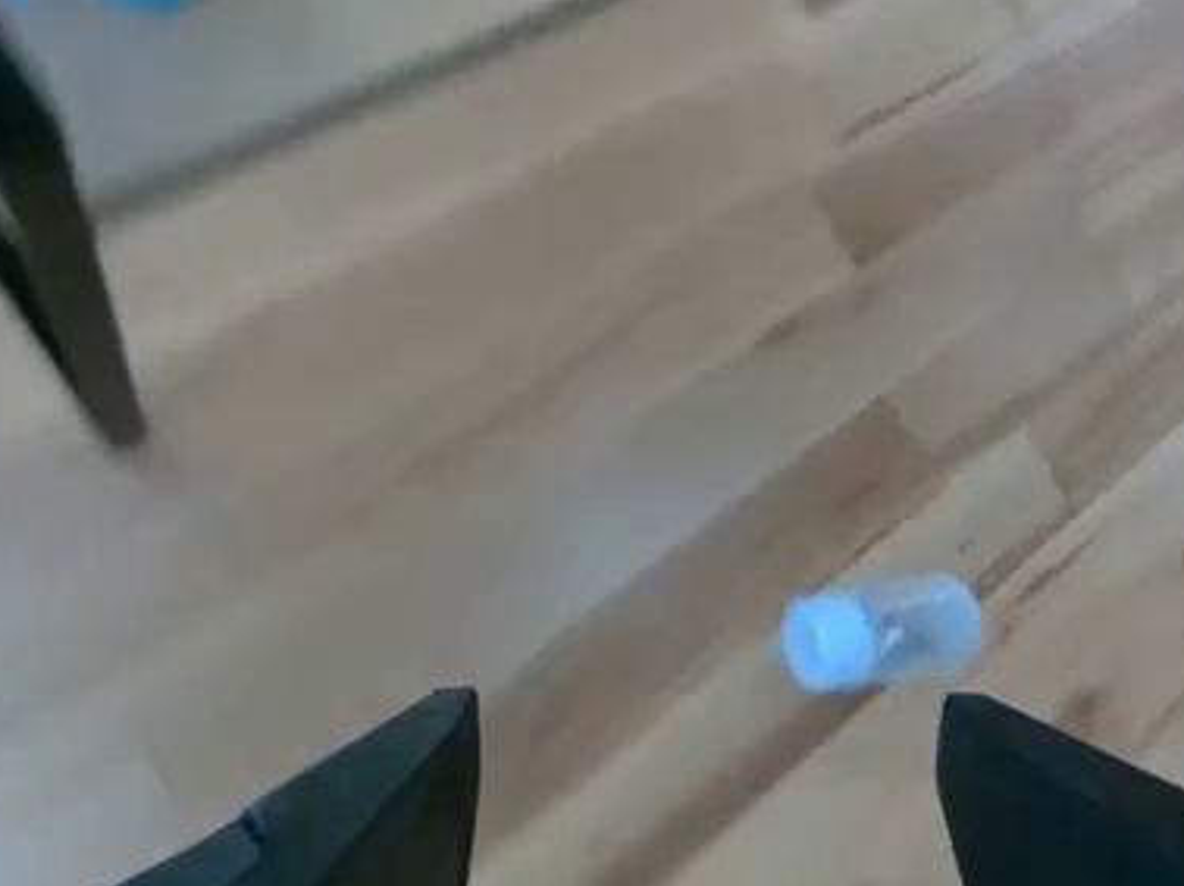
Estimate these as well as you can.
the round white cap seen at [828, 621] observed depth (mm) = 338
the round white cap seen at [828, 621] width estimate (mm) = 32
